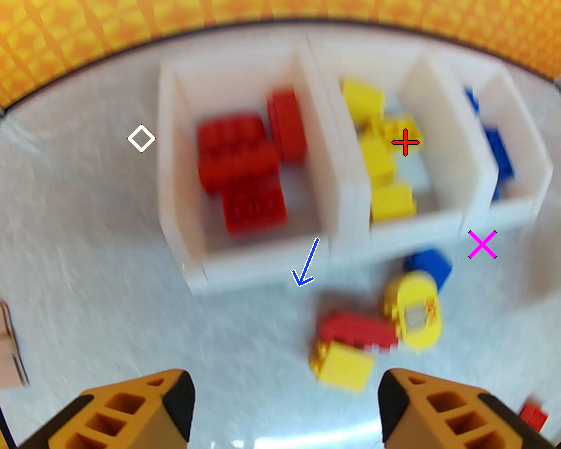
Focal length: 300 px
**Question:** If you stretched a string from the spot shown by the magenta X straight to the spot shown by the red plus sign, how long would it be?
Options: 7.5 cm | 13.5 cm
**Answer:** 13.5 cm

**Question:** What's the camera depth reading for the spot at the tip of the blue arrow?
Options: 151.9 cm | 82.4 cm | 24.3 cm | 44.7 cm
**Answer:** 24.3 cm

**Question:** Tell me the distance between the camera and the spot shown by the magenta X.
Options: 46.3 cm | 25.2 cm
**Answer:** 25.2 cm

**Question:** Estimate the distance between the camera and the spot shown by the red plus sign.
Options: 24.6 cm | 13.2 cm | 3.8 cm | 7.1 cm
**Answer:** 24.6 cm

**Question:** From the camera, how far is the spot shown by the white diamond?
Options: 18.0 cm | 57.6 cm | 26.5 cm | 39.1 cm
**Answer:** 26.5 cm

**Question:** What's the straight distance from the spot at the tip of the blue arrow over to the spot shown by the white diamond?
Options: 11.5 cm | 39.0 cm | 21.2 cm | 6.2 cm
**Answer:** 21.2 cm

